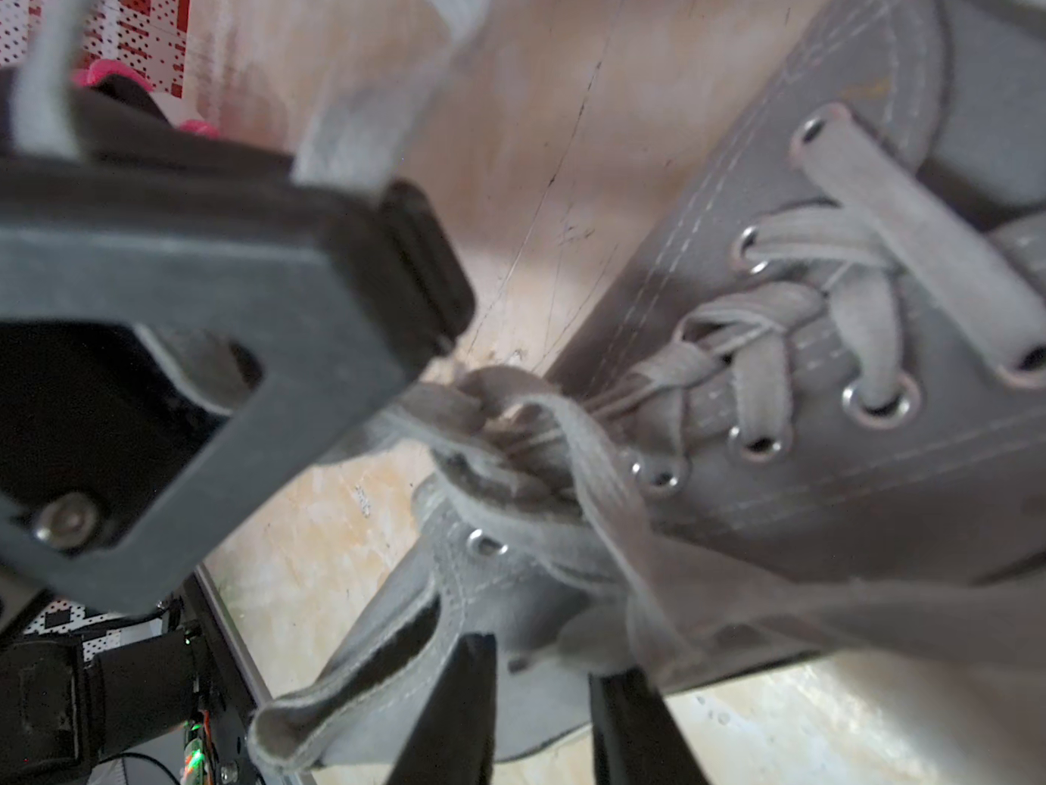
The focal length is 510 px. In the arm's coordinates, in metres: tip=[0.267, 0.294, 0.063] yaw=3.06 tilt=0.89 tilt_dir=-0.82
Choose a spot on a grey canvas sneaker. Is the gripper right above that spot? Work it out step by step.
Grey canvas sneaker: pixel (907, 375)
Where the gripper would land: (550, 665)
Offset right in the picture ≈ 0.056 m
Offset up in the picture ≈ 0.050 m
Picture right, in the arm's axes = (cos(yaw), sin(yaw)) = (cos(3.06), sin(3.06)) = (-0.997, 0.082)
Picture up, in the arm's axes = (-sin(yaw), cos(yaw)) = (-0.082, -0.997)
Move = offset right × picture right + offset up × picture up = 0.056 × (-0.997, 0.082) + 0.050 × (-0.082, -0.997) = (-0.060, -0.045) m
Target = tip + move = (0.267, 0.294) + (-0.060, -0.045) = (0.207, 0.249) m
Distance to move = √((-0.060)² + (-0.045)²) = 0.075 m
Lined up (within 0.02 m)? 0.075 ≥ 0.02, so no
